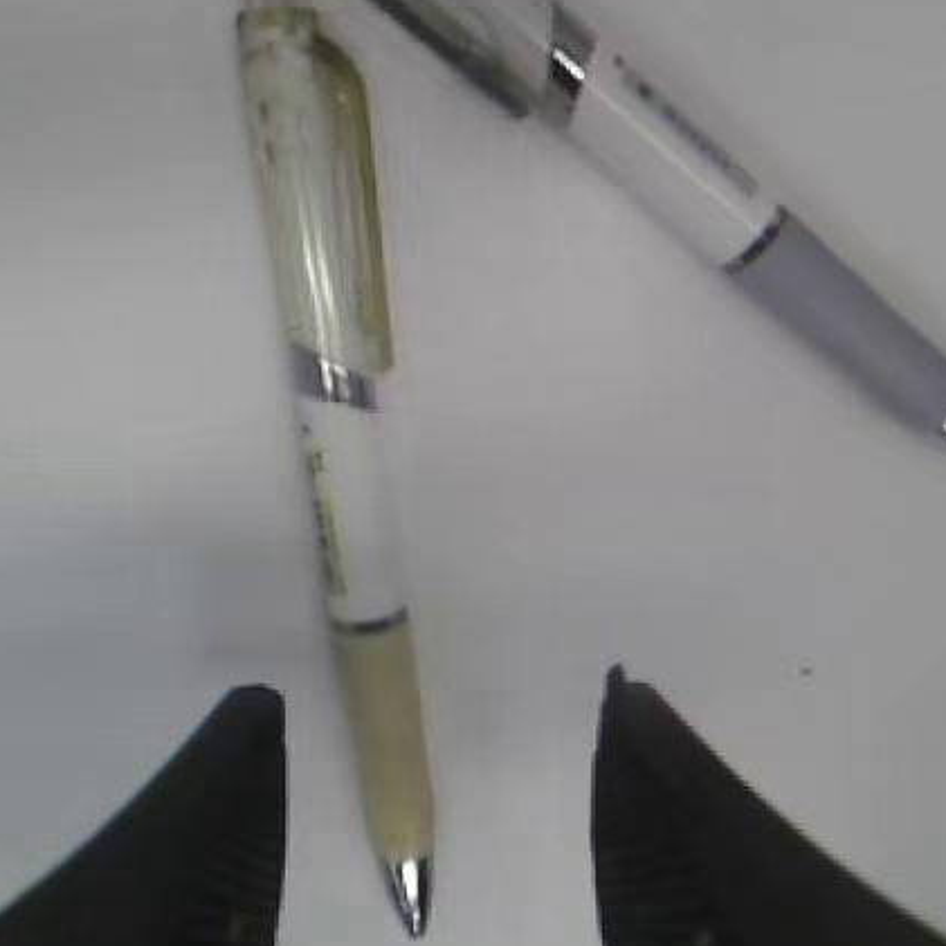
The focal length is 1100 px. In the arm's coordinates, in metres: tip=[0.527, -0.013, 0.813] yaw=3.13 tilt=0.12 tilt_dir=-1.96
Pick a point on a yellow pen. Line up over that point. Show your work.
Yellow pen: pixel (342, 477)
Spot straight below the gripper: (422, 596)
Gap right in the picture ≈ -0.012 m
Gap up in the picture ≈ 0.021 m
Picture right, in the arm's axes = (cos(yaw), sin(yaw)) = (cos(3.13), sin(3.13)) = (-1.000, 0.012)
Picture up, in the arm's axes = (-sin(yaw), cos(yaw)) = (-0.012, -1.000)
Move = gap right * picture right + gap up * picture up = -0.012 * (-1.000, 0.012) + 0.021 * (-0.012, -1.000) = (0.012, -0.021) m
Target = tip + move = (0.527, -0.013) + (0.012, -0.021) = (0.539, -0.034) m
Length of the move = sqrt(0.012^2 + (-0.021)^2) = 0.024 m
Already lined up (within 0.02 m)? 0.024 >= 0.02, so no
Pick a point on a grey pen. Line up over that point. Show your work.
Grey pen: pixel (713, 196)
Spot straight below the gripper: (422, 596)
Gap right in the picture ≈ 0.039 m
Gap up in the picture ≈ 0.059 m
Picture right, in the arm's axes = (cos(yaw), sin(yaw)) = (cos(3.13), sin(3.13)) = (-1.000, 0.012)
Picture up, in the arm's axes = (-sin(yaw), cos(yaw)) = (-0.012, -1.000)
Move = gap right * picture right + gap up * picture up = 0.039 * (-1.000, 0.012) + 0.059 * (-0.012, -1.000) = (-0.040, -0.059) m
Target = tip + move = (0.527, -0.013) + (-0.040, -0.059) = (0.487, -0.072) m
Length of the move = sqrt((-0.040)^2 + (-0.059)^2) = 0.071 m
Already lined up (within 0.02 m)? 0.071 >= 0.02, so no
